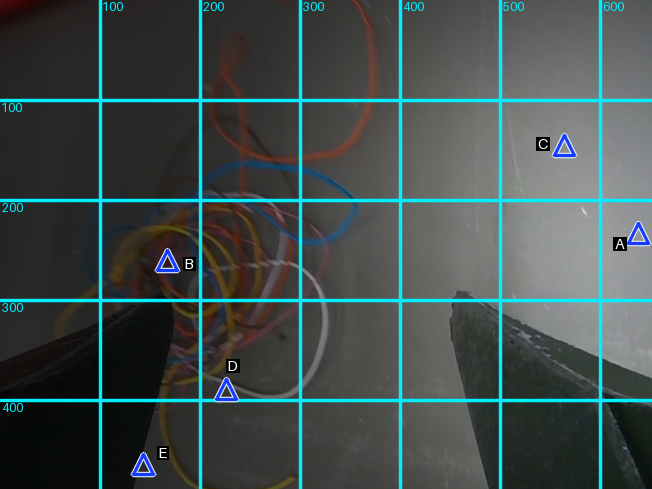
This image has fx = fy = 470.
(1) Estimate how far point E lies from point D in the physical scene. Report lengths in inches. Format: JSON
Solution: {"value_in": 3.1}
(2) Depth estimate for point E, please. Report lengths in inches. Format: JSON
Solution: {"value_in": 11.9}
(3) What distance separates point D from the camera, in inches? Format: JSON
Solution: {"value_in": 11.3}
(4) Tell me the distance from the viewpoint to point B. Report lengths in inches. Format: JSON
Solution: {"value_in": 12.5}
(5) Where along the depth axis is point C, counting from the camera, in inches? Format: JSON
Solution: {"value_in": 9.1}
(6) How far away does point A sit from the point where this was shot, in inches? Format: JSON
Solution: {"value_in": 8.4}
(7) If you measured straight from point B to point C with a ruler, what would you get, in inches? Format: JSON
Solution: {"value_in": 9.8}
